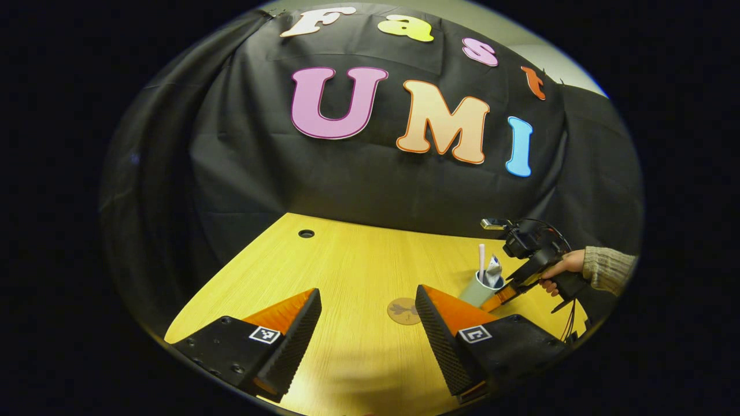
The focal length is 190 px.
Operator: How much distance separates the camera from the spot at <289, 238>?
[a] 234.3cm
[b] 54.7cm
[c] 113.2cm
Robot: b
Operator: Can you measure the cup at <477, 289> to the thin round brown disc at <403, 310>?
[a] 37.3cm
[b] 17.7cm
[c] 8.4cm
Robot: b
Operator: Depth of the cup at <477, 289> from the viewer?
[a] 22.0cm
[b] 33.3cm
[c] 14.6cm
Robot: b
Operator: the spot at <235, 141> or the thin round brown disc at <403, 310> nearer to camera
[a] the spot at <235, 141>
[b] the thin round brown disc at <403, 310>
Robot: b
Operator: Looking at this photo, what's the depth of the yellow wood-grain tabletop at <347, 271>?
[a] 46.0cm
[b] 9.8cm
[c] 27.4cm
[d] 16.4cm
Robot: a
Operator: Tell me if the spot at <436, 242> is beyond 32cm from the camera.
[a] No
[b] Yes
Robot: b
Operator: For the spot at <389, 100> and the spot at <454, 210>, which is farther from the camera?
[a] the spot at <454, 210>
[b] the spot at <389, 100>
Robot: a
Operator: Work out how far the spot at <384, 230> is from the camera's viewpoint.
[a] 69.9cm
[b] 35.8cm
Robot: a
